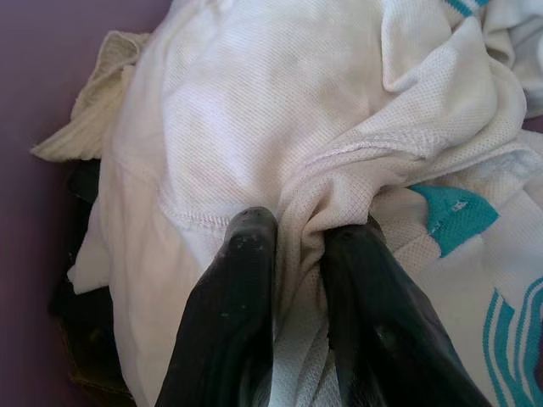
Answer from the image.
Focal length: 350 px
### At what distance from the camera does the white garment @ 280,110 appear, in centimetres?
10.2 centimetres

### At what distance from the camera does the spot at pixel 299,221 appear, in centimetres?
8.4 centimetres

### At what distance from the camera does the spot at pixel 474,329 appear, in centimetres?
11.3 centimetres

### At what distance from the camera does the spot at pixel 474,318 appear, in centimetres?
11.4 centimetres

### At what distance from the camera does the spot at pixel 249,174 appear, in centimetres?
10.1 centimetres

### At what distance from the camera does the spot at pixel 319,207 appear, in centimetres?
8.5 centimetres

